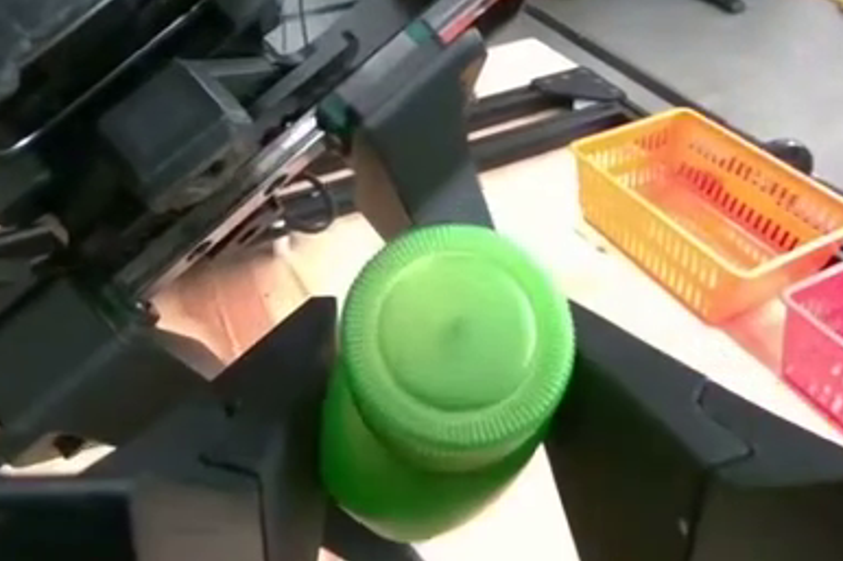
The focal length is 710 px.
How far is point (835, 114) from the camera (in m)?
2.21
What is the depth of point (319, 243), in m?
0.50
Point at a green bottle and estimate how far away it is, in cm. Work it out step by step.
Pixel: (450, 380)
Opposite edges: (339, 364), (555, 407)
Size in the image = sqrt((555 - 339)^2 + (407 - 364)^2) = 220 px
True size: about 2.2 cm
Distance = focal length * true size / size in the image = 710 * 2.2 / 220 = 7.1 cm
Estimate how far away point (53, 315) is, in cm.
12.1
